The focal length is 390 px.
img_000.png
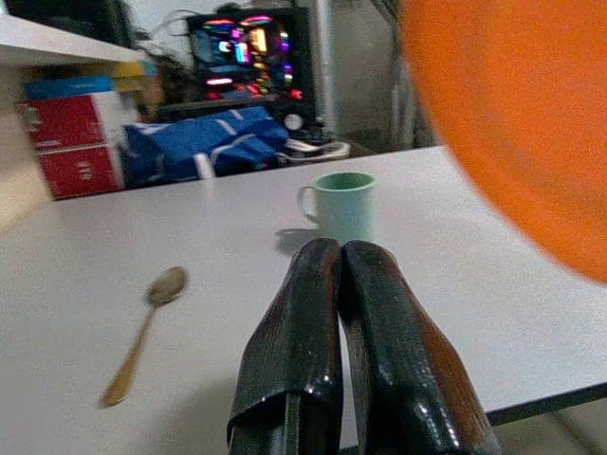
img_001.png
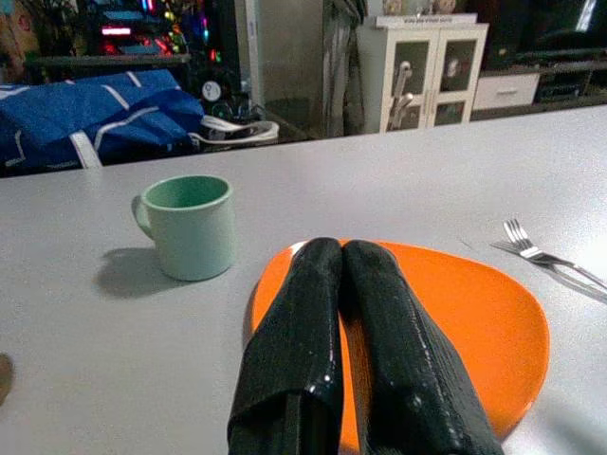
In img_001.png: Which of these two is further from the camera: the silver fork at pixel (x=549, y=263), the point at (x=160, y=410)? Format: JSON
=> {"answer": "silver fork at pixel (x=549, y=263)"}
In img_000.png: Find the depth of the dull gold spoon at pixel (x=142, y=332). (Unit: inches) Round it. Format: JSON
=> {"answer_in": 14}
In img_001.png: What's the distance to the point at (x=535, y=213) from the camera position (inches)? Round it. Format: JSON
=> {"answer_in": 20}
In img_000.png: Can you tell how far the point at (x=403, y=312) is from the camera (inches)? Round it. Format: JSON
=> {"answer_in": 3}
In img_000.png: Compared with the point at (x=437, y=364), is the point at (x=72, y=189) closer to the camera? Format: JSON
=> {"answer": false}
